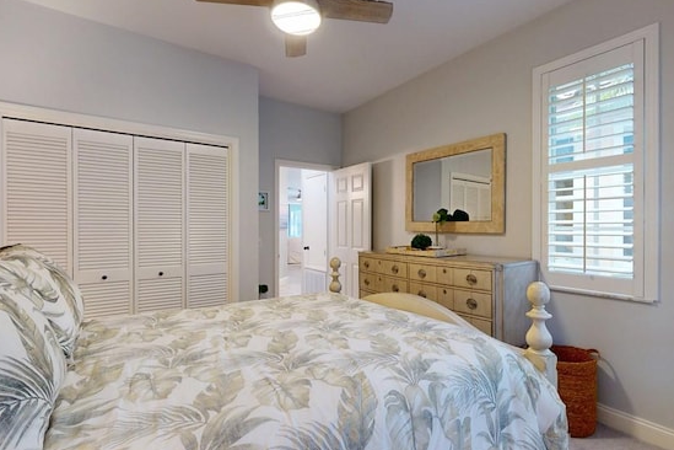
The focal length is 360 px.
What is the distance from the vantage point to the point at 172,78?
320cm

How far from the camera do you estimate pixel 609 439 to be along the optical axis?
2.03 m

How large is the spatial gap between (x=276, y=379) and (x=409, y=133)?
3.29 metres

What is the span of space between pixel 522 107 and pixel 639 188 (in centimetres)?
104

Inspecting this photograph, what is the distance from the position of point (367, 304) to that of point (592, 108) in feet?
6.40

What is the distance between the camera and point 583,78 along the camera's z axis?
90.5 inches

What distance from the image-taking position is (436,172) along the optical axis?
11.4ft

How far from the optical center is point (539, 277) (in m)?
2.52

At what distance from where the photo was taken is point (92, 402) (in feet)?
3.12

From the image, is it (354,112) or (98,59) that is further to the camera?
(354,112)

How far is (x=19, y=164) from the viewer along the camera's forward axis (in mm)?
2642

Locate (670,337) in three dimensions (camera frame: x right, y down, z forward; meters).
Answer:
(1.91, 0.64, 1.91)

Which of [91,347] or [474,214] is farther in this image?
[474,214]

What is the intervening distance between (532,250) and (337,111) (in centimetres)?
322

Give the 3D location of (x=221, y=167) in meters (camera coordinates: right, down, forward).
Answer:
(-1.09, -0.54, 3.48)

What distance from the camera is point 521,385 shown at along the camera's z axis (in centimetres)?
123

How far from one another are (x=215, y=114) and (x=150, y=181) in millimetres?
840

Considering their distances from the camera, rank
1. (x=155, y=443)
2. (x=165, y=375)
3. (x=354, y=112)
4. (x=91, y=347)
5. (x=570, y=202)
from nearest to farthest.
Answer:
(x=155, y=443) → (x=165, y=375) → (x=91, y=347) → (x=570, y=202) → (x=354, y=112)

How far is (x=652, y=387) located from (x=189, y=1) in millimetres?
3894

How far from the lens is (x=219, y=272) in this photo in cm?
346

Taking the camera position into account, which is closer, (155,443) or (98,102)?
(155,443)

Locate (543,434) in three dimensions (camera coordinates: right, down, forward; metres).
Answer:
(0.76, 0.77, 1.26)

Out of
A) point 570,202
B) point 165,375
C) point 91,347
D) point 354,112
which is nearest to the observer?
point 165,375
